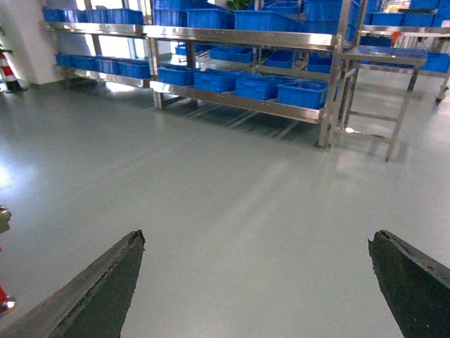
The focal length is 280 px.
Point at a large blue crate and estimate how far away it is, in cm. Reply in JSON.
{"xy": [306, 94], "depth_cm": 222.6}
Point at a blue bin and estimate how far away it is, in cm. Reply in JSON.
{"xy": [163, 17], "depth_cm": 263.2}
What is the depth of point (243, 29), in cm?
229.6
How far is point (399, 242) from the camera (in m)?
0.092
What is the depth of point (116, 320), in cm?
8.2
